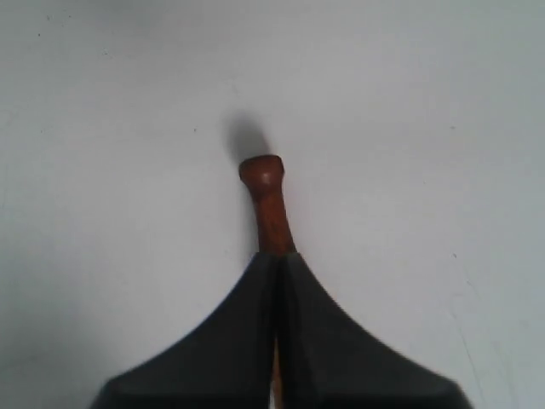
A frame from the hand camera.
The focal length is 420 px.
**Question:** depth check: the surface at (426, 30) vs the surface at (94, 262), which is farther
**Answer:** The surface at (426, 30)

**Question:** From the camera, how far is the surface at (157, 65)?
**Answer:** 24.0 cm

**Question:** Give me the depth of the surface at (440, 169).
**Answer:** 24.8 cm

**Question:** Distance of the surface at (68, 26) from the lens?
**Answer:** 23.7 cm

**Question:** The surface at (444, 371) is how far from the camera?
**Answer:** 23.3 cm

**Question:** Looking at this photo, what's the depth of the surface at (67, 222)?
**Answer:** 22.3 cm

